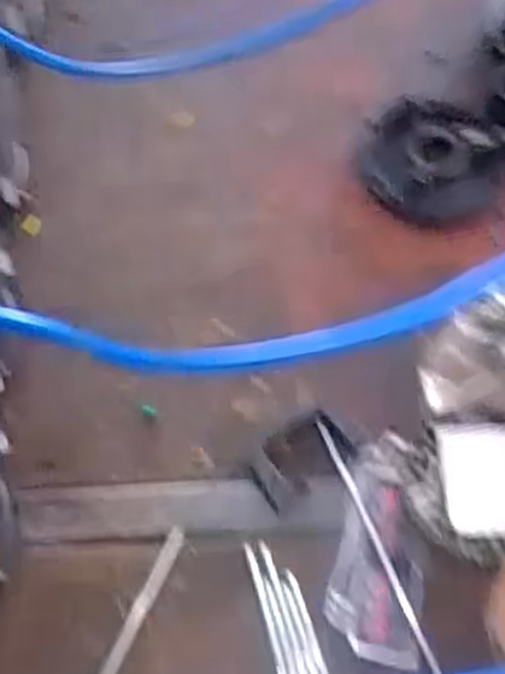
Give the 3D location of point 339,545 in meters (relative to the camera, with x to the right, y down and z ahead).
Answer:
(0.056, 0.138, 0.597)

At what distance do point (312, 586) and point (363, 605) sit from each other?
3.4 centimetres

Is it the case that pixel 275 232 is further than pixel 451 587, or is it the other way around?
pixel 275 232

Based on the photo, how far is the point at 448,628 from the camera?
1.883 ft

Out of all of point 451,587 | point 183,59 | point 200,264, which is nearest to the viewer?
point 183,59

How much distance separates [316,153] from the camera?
727mm

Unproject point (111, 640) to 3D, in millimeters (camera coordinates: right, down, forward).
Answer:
(-90, 193, 560)

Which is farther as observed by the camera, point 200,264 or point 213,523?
point 200,264

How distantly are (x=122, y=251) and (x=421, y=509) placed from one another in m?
0.30

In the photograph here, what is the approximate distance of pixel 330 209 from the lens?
0.70 metres

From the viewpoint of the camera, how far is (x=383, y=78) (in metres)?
0.77

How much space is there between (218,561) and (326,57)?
1.450ft

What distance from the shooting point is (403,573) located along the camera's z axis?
59.7 cm

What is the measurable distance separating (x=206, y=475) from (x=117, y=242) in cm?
20.2

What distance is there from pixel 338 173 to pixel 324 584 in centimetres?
32.1

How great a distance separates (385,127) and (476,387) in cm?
23.2

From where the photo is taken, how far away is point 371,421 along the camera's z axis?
63.9 cm

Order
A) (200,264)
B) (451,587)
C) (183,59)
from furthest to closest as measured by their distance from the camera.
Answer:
(200,264)
(451,587)
(183,59)

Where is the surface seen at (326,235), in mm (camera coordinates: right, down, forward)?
(57, -80, 691)

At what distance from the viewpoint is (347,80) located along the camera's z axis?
76.4cm

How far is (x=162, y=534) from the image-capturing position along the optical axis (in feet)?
1.95

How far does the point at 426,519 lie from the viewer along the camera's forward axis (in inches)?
23.96
